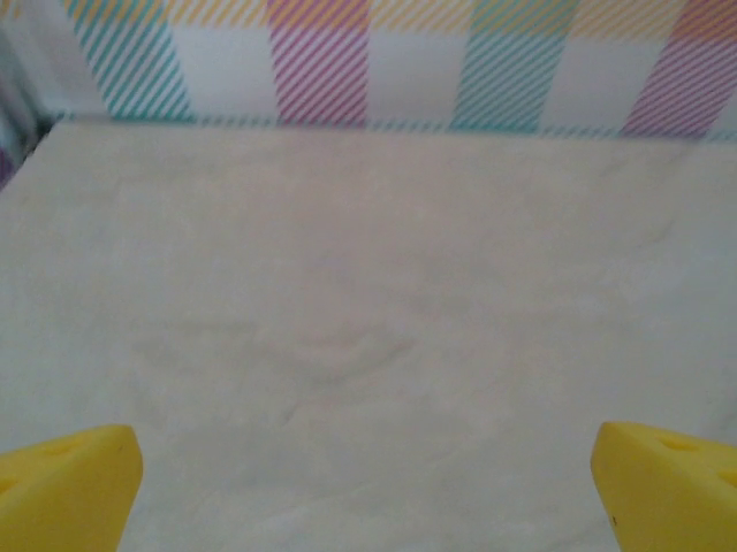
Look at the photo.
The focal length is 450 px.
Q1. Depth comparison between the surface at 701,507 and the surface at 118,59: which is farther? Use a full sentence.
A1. Of the surface at 701,507 and the surface at 118,59, the one farther from the camera is the surface at 118,59.

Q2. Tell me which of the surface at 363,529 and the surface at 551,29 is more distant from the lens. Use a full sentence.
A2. Out of the surface at 363,529 and the surface at 551,29, the one further from the camera is the surface at 551,29.

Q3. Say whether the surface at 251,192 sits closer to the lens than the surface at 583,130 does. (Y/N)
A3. Y.

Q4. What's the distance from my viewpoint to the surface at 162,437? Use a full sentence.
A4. The surface at 162,437 sits 9.3 in from the camera.

